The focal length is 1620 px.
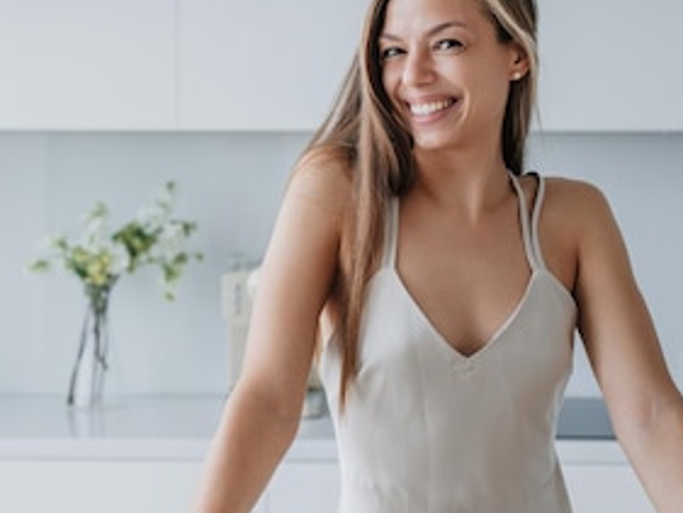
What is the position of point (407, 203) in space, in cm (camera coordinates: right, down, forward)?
(8, -6, 190)

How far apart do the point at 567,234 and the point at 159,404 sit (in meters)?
1.54

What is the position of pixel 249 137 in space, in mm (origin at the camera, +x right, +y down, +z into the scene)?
(-193, -249, 3367)

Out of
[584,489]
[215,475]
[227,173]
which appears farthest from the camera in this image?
[227,173]

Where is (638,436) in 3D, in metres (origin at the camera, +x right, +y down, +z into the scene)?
(0.33, 0.20, 1.81)

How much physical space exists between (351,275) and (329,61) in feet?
4.06

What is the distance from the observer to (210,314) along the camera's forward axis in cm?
339

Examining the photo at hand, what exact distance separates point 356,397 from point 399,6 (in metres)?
0.45

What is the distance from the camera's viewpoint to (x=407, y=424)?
1.83 meters

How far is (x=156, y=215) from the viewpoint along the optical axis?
3.25 metres

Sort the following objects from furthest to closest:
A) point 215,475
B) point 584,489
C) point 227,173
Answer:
point 227,173 > point 584,489 > point 215,475

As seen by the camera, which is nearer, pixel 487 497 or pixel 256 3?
pixel 487 497

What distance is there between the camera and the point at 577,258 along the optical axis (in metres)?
1.92

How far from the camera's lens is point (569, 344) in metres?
1.88

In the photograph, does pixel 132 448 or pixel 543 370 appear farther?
pixel 132 448

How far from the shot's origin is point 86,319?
3.21m

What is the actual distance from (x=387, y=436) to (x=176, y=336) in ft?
5.30

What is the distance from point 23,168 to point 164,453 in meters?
0.83

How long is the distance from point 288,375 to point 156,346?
1.66 m

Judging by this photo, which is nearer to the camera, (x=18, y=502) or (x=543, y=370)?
(x=543, y=370)

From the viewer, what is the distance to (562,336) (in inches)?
73.7

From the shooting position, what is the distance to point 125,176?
3388 millimetres

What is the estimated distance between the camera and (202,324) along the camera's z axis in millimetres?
3399
